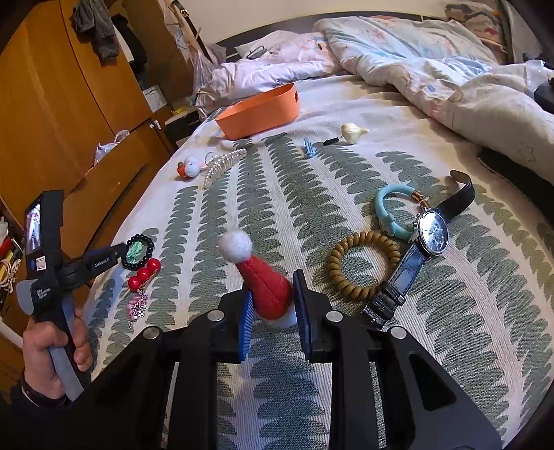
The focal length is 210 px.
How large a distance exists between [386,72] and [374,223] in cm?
47.1

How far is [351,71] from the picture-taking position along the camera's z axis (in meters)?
0.647

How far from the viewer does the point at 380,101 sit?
0.380 metres

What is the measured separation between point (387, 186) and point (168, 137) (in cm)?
175.6

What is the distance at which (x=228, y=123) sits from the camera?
17.27 inches

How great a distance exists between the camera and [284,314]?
4.13 inches

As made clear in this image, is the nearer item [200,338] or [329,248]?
[200,338]

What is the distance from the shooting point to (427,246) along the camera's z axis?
0.132 metres

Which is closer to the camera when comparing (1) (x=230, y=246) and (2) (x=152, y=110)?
(1) (x=230, y=246)

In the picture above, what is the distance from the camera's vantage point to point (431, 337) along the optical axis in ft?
0.319

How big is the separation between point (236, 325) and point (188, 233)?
0.228 metres

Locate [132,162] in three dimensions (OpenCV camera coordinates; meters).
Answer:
(-0.782, -0.334, 0.968)

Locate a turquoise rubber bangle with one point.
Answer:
(391, 211)

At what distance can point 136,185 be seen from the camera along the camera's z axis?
1.028 metres

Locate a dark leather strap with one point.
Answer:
(407,269)

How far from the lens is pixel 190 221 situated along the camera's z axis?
29.7 centimetres

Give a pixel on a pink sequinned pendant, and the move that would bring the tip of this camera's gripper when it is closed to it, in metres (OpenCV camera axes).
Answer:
(136, 306), offset (-0.160, 0.061, 0.069)

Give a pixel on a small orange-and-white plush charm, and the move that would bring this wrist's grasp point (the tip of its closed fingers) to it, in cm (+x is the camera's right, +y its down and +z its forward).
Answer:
(188,168), offset (-16.2, -13.9, 24.7)

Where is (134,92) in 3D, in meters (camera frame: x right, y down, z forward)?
(-1.002, -0.935, 1.089)

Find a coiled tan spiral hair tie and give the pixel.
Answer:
[363,265]

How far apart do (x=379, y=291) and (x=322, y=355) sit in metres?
0.082

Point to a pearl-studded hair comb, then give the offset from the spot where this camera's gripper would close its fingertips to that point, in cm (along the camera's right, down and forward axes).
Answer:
[221,166], offset (-9.5, -13.7, 24.1)

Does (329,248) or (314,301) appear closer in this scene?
(314,301)
